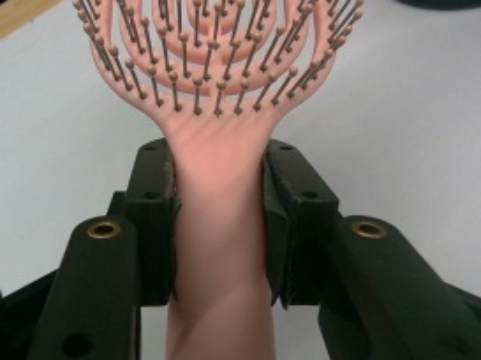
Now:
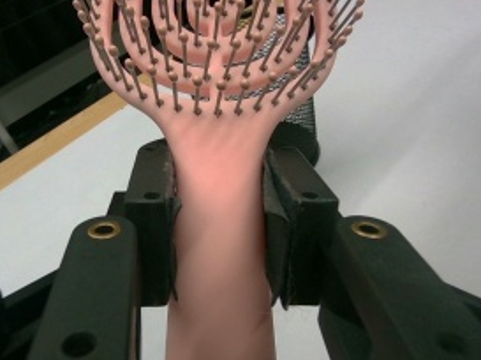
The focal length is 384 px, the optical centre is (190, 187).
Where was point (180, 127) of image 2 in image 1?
moved
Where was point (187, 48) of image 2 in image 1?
moved
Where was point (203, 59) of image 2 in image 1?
moved
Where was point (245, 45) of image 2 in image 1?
moved
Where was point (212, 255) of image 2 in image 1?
moved
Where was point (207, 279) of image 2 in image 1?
moved
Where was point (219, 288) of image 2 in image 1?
moved
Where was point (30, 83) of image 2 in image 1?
out of view
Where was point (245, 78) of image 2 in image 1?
moved
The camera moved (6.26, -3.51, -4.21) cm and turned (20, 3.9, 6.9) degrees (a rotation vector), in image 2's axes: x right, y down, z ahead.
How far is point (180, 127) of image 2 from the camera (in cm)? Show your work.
In image 1: it moved, so can't triangulate
Depth ≈ 9.7 cm
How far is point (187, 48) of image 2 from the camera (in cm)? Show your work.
In image 1: it moved, so can't triangulate
Depth ≈ 9.6 cm
